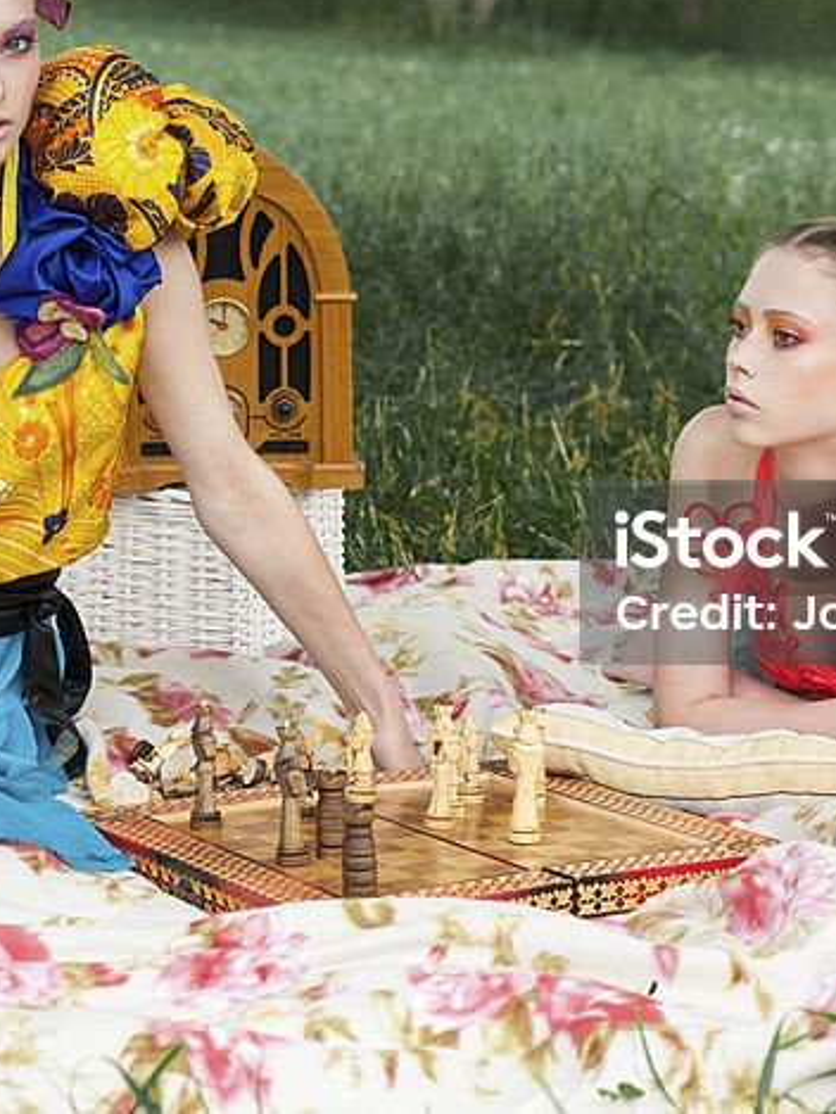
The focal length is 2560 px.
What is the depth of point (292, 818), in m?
3.344
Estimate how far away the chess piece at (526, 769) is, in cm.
341.2
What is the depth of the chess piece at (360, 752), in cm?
326.8
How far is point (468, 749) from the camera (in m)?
3.543
